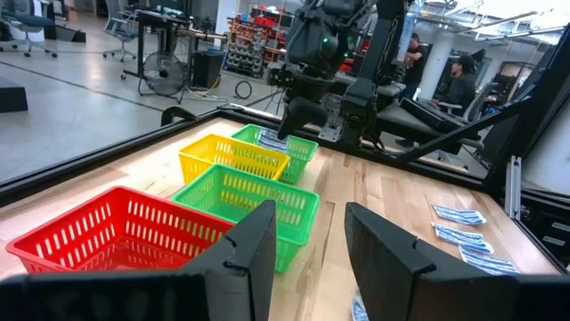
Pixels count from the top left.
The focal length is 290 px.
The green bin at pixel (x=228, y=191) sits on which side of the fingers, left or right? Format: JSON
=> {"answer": "left"}
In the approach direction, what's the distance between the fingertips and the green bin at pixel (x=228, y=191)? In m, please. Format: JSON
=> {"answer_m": 0.286}
